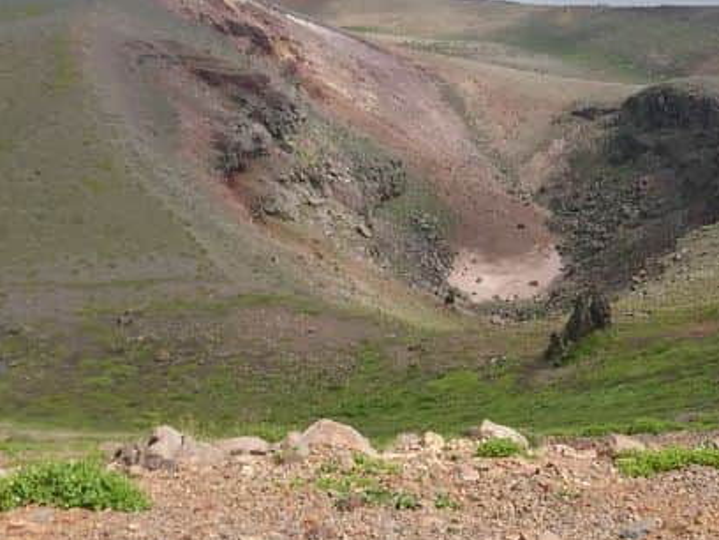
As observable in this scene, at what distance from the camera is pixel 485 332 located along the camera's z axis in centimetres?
4864

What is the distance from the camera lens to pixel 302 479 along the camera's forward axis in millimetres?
13626

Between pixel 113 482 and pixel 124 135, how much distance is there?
54.3 metres

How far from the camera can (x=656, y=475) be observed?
13589 mm

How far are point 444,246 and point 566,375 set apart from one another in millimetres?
40383

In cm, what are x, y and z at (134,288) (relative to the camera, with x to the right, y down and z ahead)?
(-1116, 91, 5073)

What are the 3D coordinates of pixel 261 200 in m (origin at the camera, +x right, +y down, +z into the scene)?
(-6.53, -4.65, 67.85)

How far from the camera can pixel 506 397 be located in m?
37.1

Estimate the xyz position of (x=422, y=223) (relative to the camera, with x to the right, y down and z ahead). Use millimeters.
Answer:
(4866, -3635, 78791)

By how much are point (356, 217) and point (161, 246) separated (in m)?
21.8

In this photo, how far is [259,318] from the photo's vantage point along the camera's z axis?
156 feet

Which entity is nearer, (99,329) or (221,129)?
(99,329)

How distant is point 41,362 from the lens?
4398 centimetres

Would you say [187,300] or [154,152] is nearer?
[187,300]

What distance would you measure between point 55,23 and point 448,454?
69.5 meters

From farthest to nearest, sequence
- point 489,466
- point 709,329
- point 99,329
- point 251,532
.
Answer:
point 99,329 > point 709,329 > point 489,466 > point 251,532

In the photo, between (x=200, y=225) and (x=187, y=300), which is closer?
(x=187, y=300)

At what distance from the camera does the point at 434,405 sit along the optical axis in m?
37.5

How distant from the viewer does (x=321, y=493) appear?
1295 cm

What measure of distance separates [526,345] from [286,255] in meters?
19.7

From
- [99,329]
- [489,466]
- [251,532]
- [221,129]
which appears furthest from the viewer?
[221,129]

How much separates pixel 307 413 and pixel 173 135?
35.2 metres

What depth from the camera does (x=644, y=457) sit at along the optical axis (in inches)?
553
